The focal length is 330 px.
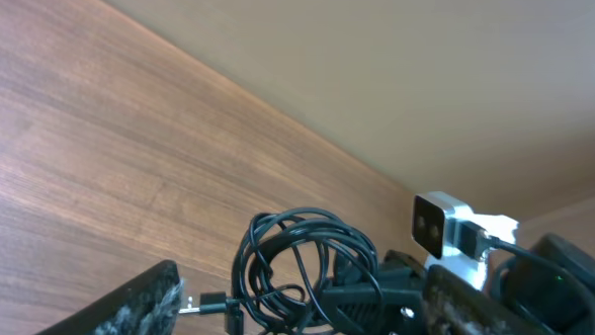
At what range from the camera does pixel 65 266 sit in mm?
344

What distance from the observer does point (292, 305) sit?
0.747 ft

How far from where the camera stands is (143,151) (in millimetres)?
464

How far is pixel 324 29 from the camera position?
1.888 feet

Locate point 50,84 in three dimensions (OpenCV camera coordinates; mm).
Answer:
(-323, -108, 432)

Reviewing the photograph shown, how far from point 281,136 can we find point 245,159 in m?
0.120

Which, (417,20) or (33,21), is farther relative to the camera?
(417,20)

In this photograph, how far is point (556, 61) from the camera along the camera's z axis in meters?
0.577

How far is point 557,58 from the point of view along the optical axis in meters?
0.572

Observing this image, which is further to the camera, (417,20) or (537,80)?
(537,80)

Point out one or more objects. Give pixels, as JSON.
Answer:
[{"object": "coil", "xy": [303, 264]}]

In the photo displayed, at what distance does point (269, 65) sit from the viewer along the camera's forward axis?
0.638 m

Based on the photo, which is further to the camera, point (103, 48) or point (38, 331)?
point (103, 48)

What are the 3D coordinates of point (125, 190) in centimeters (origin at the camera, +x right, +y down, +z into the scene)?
(-21.8, 3.0, 42.2)

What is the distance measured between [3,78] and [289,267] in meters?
0.448

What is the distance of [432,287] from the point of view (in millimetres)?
90

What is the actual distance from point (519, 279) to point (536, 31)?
0.499 m

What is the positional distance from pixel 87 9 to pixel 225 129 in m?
0.288
